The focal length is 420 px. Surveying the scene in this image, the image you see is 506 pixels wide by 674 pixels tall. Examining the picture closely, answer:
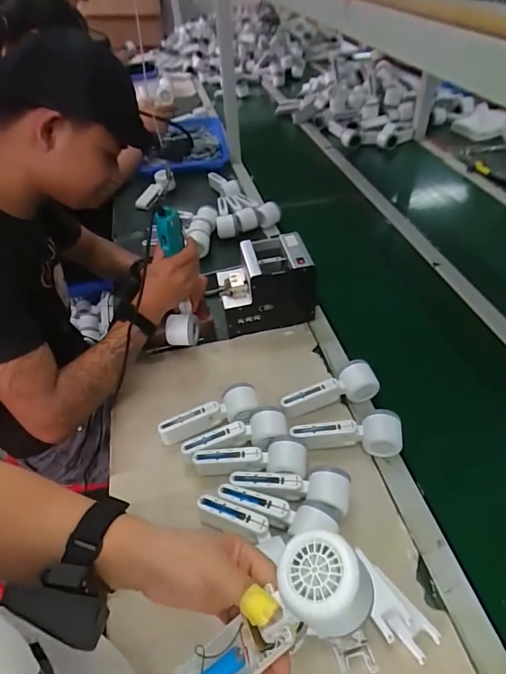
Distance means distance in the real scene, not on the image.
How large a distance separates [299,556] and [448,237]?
112.3cm

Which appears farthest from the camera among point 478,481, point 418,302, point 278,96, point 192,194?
point 278,96

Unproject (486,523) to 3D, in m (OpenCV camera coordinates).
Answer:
(0.312, 0.250, 0.565)

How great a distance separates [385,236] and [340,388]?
0.451 meters

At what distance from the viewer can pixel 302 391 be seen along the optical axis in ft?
2.281

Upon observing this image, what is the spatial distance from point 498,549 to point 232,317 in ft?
1.773

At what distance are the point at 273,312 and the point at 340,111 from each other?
3.102ft

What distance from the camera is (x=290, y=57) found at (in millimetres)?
1574

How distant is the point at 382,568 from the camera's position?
53.5cm

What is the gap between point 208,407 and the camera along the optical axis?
2.227ft

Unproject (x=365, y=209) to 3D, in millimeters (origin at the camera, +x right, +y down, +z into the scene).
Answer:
(262, -298, 985)

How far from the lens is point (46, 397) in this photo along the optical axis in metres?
0.634

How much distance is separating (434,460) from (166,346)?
1.677ft

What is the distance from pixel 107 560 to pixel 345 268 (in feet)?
2.856

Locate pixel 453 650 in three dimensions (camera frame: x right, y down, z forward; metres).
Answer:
(0.224, 0.351, 0.474)

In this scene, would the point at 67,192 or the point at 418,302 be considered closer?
the point at 67,192

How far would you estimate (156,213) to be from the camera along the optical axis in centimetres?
62.6

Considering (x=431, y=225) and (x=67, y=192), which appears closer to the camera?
(x=67, y=192)

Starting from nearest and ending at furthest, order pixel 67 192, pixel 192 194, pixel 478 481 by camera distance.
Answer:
1. pixel 478 481
2. pixel 67 192
3. pixel 192 194

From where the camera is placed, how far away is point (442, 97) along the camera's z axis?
1320 mm

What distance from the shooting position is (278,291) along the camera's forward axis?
2.539 ft

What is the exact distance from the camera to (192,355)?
817mm
